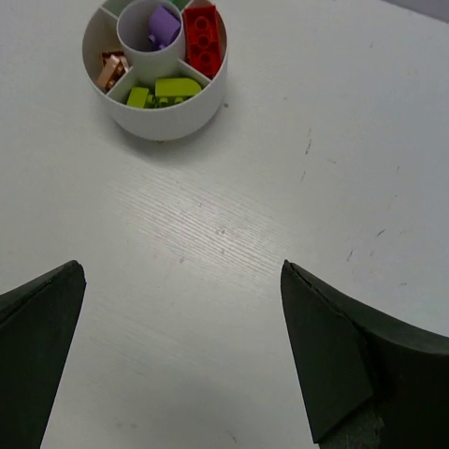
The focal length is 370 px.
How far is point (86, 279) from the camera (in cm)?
41.5
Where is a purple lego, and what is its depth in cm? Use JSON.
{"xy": [165, 25], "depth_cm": 35.1}
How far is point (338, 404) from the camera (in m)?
0.091
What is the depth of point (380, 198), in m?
0.417
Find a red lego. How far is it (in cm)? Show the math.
Location: (204, 53)
Edge pixels: (187, 44), (219, 40)
Size in the image = √((219 - 187)² + (44 - 40)²) = 32 px
Physical size ≈ 3.2 cm
Distance from the camera = focal length × physical size / size in the image = 370 × 3.2 / 32 = 37.0 cm
